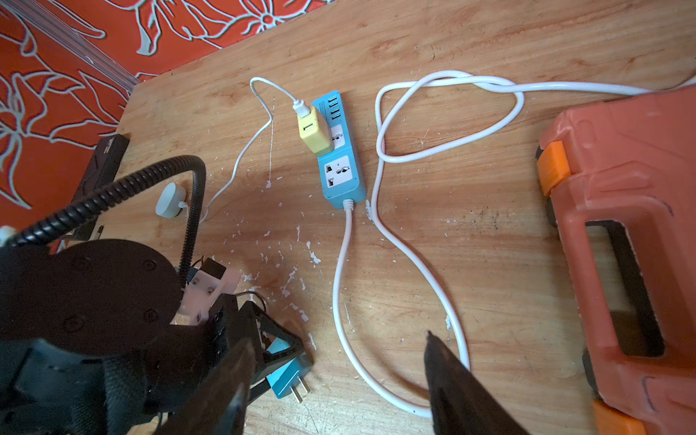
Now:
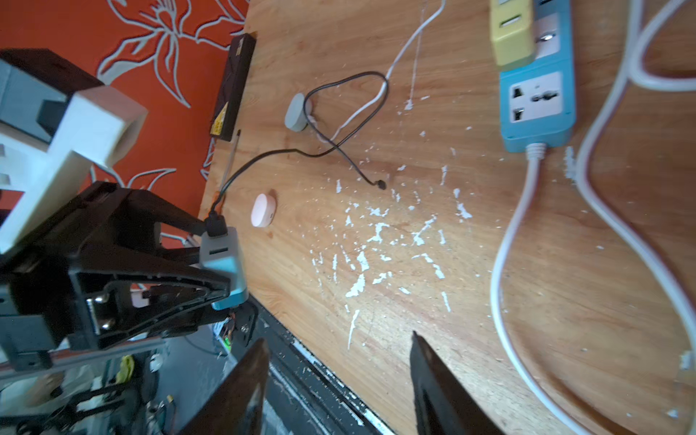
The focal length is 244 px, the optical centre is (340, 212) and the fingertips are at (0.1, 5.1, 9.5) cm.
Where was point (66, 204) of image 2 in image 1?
out of view
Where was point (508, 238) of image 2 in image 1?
[338, 268]
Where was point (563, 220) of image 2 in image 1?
[373, 248]
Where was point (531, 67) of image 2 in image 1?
[333, 153]
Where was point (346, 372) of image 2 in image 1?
out of view
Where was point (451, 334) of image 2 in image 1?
[320, 370]
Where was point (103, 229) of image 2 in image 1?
out of view
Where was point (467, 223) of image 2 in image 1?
[318, 266]
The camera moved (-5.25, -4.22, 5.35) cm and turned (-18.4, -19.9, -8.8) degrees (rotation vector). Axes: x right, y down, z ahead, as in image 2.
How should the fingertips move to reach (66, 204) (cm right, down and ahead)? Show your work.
Same point in image 1: out of view, so can't triangulate
Depth by eye ~ 14.3 cm
Right of the camera ~ -16.2 cm
Down from the camera ~ -0.4 cm
Offset = (right, down, depth) - fingertips = (-16.2, -0.4, 14.3) - (0.1, 5.1, 9.5) = (-16.3, -5.5, 4.8) cm
Between the fingers? no
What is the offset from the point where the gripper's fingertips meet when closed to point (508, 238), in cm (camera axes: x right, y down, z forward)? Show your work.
Same point in image 1: (338, 268)
Lens distortion: small
Without the rotation = (338, 268) rotated by (18.4, 19.9, 8.8) degrees = (423, 195)
Disparity in x = 423 - 508 = -85 px
Pixels from centre = 423 - 340 = 83 px
Depth = (focal length * move right - pixels from centre * move ahead) / disparity = (244 * (-5.25) - 83 * 5.35) / (-85) = (-1281 - 444.05) / (-85) = -1725.05 / (-85) = 20.3 cm
Right of the camera ~ 14.0 cm
Down from the camera ~ 2.0 cm
Offset = (right, down, depth) - fingertips = (14.0, 2.0, 20.3) - (0.1, 5.1, 9.5) = (13.9, -3.1, 10.8) cm
Between the fingers? no
